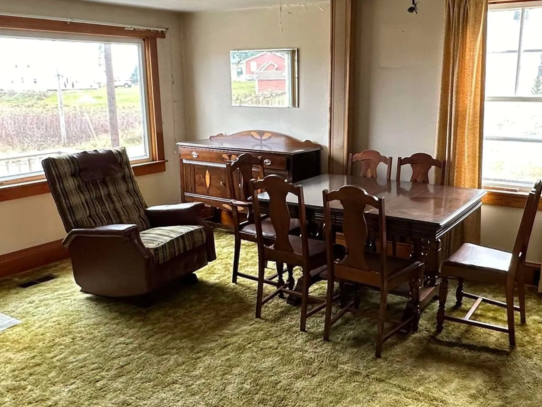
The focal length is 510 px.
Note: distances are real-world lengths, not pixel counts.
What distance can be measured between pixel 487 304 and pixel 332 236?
1.42 m

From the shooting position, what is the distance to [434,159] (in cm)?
388

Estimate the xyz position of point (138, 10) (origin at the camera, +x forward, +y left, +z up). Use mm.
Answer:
(5341, 1330, 1959)

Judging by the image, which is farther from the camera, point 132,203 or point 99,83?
point 99,83

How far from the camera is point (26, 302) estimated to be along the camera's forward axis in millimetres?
3900

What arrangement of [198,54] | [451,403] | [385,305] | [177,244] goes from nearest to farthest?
1. [451,403]
2. [385,305]
3. [177,244]
4. [198,54]

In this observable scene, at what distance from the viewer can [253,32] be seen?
524 centimetres

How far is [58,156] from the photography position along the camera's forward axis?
383 cm

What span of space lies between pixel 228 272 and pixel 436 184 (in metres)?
1.83

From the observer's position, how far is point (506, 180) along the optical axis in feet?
13.0

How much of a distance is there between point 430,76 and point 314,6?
4.38ft

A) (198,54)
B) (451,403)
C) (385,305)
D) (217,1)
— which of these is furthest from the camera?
(198,54)

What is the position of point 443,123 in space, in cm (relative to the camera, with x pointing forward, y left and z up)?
(397, -138, 63)

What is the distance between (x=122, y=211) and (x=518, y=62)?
3260 millimetres

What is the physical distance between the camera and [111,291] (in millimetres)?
3721

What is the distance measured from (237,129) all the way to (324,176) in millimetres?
1663

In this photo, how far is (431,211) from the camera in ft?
9.95

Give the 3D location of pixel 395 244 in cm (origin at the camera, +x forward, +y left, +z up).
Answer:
(387, -96, -32)

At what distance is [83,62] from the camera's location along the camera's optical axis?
5045 mm

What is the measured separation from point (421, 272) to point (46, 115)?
11.8ft

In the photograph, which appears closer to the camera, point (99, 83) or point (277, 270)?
point (277, 270)

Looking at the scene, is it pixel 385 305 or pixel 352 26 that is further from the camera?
pixel 352 26

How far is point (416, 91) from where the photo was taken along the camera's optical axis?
13.8 ft
